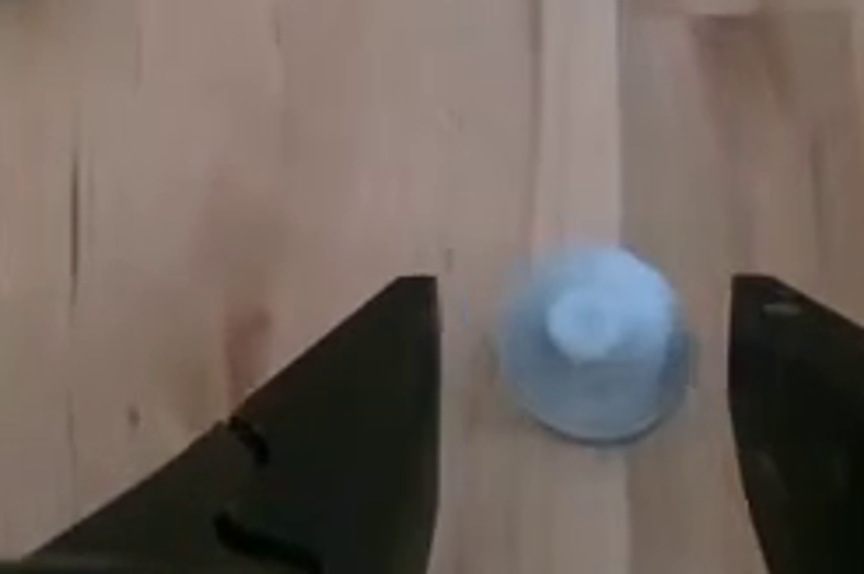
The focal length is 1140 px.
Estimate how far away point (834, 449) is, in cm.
7.9
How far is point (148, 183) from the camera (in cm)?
14.7
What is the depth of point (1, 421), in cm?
14.0
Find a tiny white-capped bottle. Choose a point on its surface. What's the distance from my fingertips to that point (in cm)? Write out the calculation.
Where the fingertips would meet: pixel (587, 319), depth ~ 10.9 cm
Tiny white-capped bottle: pixel (596, 351), depth ~ 9.2 cm
Ahead = object depth - fingertip depth = 9.2 - 10.9 = -1.7 cm
Right of the fingertips ~ -0.1 cm
Down from the fingertips ~ 0.0 cm
Total distance = sqrt(ahead**2 + right**2 + down**2) = sqrt((-1.7)**2 + (-0.1)**2 + 0.0**2) = 1.7 cm
